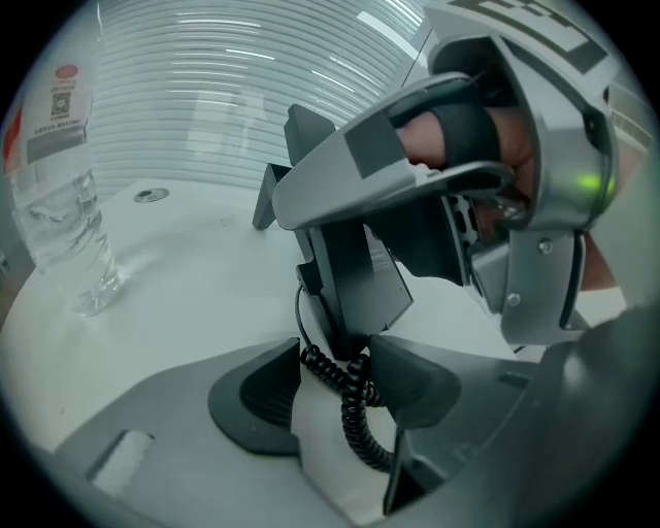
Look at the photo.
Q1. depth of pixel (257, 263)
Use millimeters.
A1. 164mm.

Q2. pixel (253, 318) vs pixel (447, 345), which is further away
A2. Pixel (447, 345).

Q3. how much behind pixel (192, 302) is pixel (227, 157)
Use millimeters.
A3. 155mm.

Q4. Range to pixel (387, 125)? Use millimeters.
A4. 74mm.

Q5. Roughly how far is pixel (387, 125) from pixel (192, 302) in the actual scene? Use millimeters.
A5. 192mm.

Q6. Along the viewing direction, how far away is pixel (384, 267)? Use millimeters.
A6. 159mm.

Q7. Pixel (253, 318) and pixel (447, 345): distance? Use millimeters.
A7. 242mm.

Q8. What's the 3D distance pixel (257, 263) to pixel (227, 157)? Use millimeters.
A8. 281mm.

